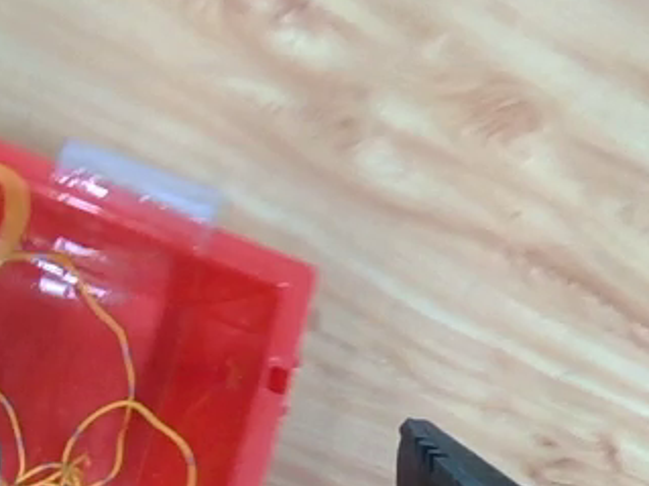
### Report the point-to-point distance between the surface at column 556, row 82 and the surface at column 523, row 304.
0.103 m

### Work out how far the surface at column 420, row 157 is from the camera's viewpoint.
0.373 m

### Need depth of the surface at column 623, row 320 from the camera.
0.415 m

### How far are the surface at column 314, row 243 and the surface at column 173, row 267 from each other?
0.094 m

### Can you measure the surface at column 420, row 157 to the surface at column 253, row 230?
0.083 m

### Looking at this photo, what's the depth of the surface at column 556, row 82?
0.413 m

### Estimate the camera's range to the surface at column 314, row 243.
0.344 m

